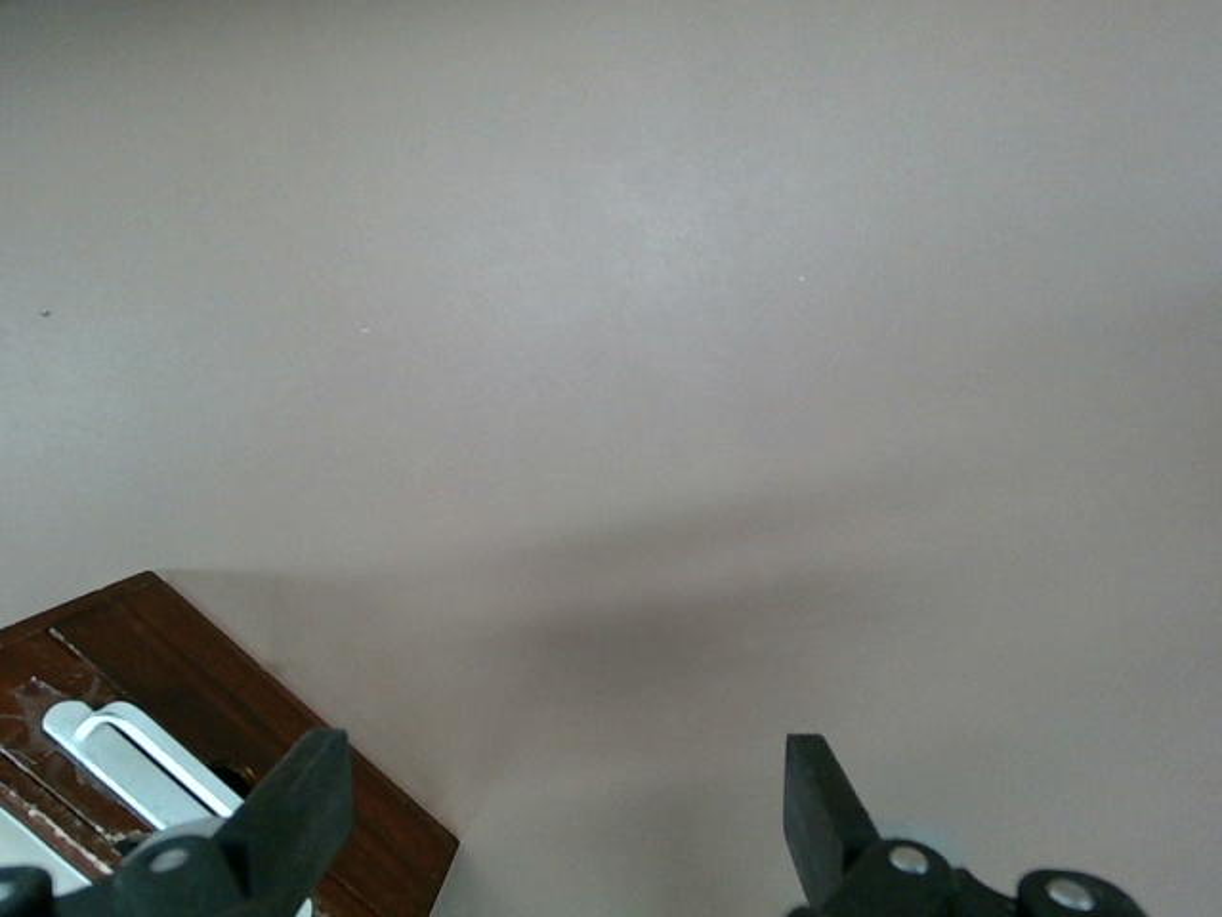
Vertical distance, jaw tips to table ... 41 centimetres
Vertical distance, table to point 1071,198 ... 0 centimetres
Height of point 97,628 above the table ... 9 centimetres
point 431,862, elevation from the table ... 6 centimetres
